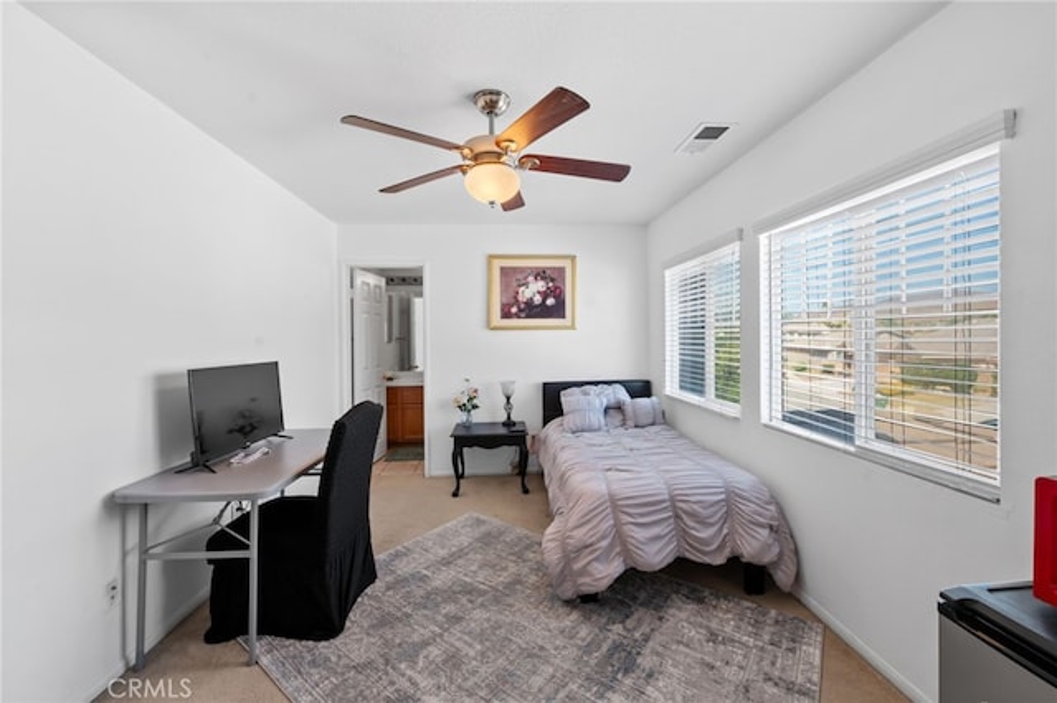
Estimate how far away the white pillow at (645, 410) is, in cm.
392.4
